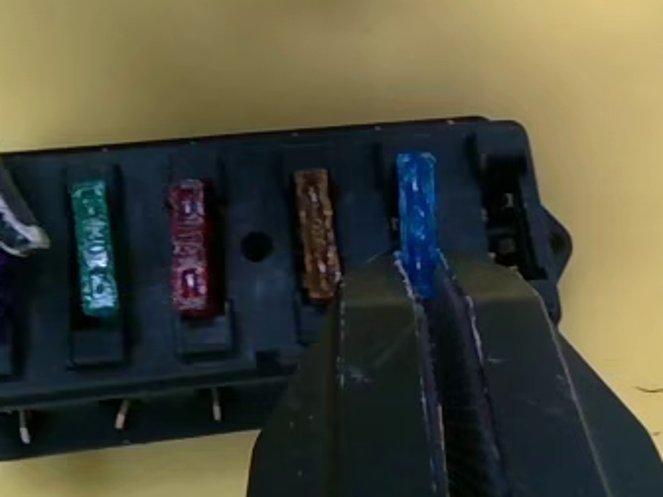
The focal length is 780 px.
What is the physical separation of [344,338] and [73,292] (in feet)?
0.198

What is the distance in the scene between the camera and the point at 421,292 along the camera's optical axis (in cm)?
9.1

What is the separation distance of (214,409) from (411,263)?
1.83 inches

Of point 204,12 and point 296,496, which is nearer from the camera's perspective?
point 296,496

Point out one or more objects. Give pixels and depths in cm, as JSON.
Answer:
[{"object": "blue fuse", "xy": [417, 200], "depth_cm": 10.1}]

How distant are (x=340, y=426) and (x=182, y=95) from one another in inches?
3.65

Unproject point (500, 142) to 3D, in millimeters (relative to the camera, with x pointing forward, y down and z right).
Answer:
(128, -18, 28)

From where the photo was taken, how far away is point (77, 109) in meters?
0.140

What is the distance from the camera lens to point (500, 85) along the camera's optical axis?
0.147m

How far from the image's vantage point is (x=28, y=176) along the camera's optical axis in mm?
123

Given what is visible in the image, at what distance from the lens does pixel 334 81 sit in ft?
0.477

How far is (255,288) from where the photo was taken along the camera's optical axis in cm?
12.1

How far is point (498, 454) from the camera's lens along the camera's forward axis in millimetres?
63

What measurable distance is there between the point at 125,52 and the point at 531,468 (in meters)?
0.112

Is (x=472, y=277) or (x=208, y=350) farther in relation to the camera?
(x=208, y=350)

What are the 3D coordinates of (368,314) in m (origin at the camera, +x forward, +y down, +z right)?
(0.076, 0.006, 0.004)

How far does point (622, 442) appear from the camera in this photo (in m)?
0.066

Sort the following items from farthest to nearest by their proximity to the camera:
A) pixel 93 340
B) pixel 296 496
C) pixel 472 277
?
pixel 93 340, pixel 472 277, pixel 296 496
